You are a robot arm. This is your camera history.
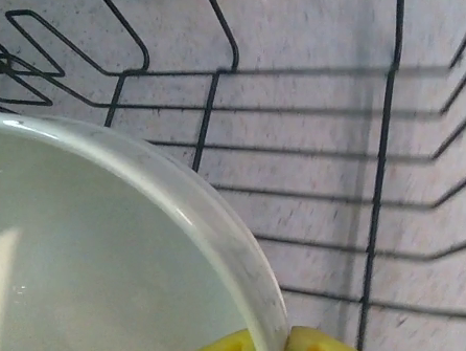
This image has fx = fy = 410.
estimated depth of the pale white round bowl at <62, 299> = 0.13m.
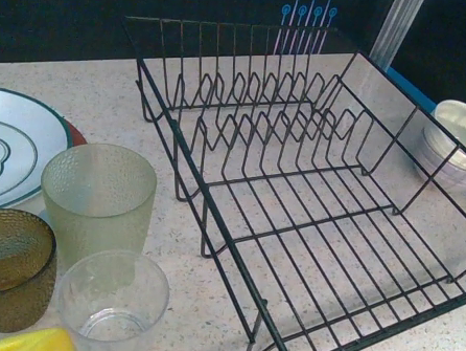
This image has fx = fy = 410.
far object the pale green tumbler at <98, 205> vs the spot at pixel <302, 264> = The spot at pixel <302, 264>.
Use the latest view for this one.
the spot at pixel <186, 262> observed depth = 0.40m.
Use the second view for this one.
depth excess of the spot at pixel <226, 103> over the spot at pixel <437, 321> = 0.21m.
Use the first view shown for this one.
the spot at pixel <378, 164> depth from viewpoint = 0.23m.
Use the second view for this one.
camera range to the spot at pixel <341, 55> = 0.86m.
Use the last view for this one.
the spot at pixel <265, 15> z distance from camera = 0.73m.
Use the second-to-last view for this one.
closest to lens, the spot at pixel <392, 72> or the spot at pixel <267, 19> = The spot at pixel <392, 72>.
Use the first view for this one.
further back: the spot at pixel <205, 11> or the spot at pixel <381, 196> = The spot at pixel <205, 11>.
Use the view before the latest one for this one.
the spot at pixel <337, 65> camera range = 0.26m.
